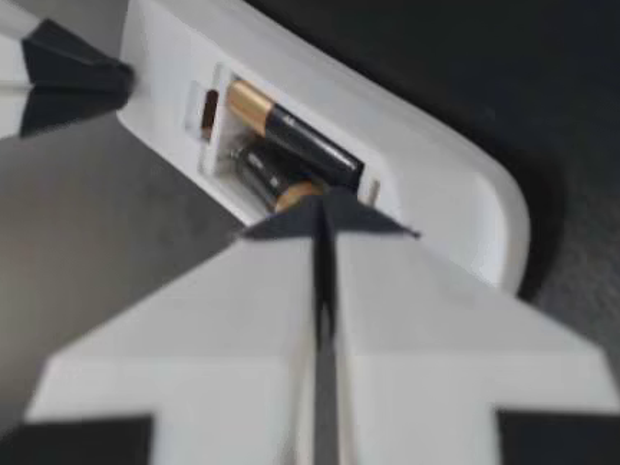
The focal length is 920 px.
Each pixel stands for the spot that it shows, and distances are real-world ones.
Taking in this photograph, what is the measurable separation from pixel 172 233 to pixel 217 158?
69 mm

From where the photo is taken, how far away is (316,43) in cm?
23.8

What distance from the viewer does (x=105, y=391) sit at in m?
0.07

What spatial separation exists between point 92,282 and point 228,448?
0.30 metres

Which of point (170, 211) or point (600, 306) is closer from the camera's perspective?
point (600, 306)

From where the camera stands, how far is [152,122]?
0.844 feet

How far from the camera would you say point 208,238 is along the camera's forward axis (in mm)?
290

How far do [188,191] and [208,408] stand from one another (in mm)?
233

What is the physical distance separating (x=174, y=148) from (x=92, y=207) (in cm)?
10.1

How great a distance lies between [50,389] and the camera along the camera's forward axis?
0.219 ft

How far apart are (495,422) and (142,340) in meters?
0.03

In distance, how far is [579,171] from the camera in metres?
0.19

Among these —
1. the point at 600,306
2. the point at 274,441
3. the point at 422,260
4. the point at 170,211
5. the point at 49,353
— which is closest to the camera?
the point at 274,441

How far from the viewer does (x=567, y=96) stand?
0.19m

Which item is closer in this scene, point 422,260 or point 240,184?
point 422,260

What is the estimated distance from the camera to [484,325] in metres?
0.07

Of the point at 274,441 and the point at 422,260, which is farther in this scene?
the point at 422,260

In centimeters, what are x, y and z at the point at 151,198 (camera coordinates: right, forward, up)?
(-5.4, 31.1, 1.1)

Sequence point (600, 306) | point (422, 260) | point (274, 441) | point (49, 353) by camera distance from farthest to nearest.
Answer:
point (49, 353)
point (600, 306)
point (422, 260)
point (274, 441)

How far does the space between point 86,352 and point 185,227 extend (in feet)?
0.75

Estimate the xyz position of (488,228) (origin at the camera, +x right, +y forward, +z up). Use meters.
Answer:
(0.037, 0.191, 0.001)

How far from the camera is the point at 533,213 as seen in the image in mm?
197

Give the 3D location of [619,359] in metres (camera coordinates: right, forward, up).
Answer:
(0.063, 0.187, -0.026)
